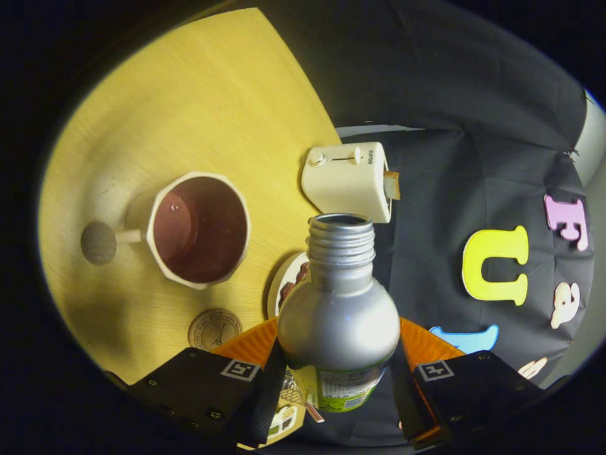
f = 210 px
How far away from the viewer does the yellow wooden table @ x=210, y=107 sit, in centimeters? 20
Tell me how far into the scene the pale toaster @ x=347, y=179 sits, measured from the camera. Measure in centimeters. 35
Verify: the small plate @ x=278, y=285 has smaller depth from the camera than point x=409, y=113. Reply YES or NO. YES
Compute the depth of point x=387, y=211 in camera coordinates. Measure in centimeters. 42
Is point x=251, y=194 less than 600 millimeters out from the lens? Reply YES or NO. YES
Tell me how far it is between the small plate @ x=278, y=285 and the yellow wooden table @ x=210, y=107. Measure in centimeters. 31
